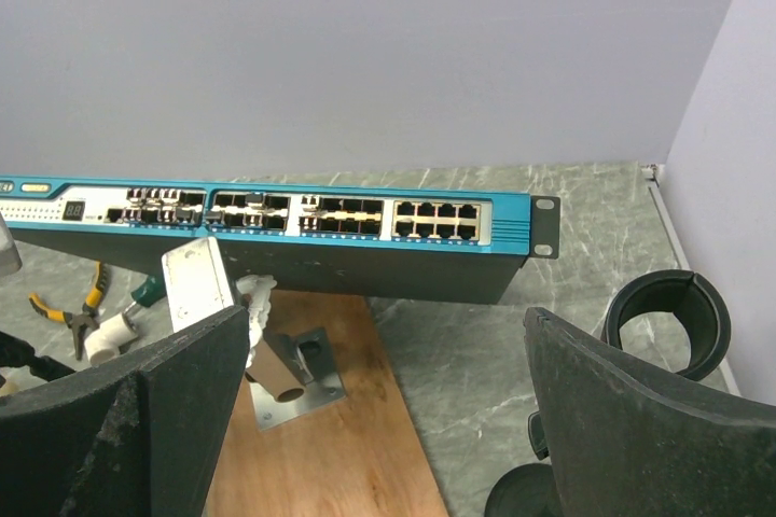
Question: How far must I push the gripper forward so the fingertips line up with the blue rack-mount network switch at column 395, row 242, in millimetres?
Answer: 131

